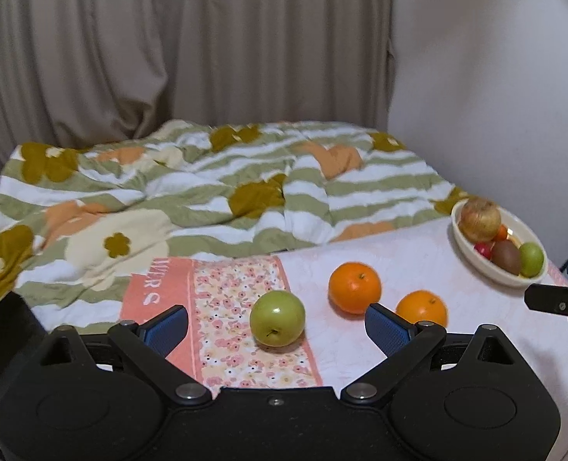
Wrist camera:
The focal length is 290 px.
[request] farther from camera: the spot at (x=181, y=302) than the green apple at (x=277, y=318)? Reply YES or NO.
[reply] YES
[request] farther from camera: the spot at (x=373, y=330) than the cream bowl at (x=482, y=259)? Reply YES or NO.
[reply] NO
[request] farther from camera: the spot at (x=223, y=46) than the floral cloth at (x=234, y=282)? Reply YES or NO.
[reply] YES
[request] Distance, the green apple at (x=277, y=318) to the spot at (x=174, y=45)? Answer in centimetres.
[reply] 123.0
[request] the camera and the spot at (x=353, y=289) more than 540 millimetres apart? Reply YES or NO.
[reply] NO
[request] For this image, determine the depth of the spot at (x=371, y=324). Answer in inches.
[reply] 5.2
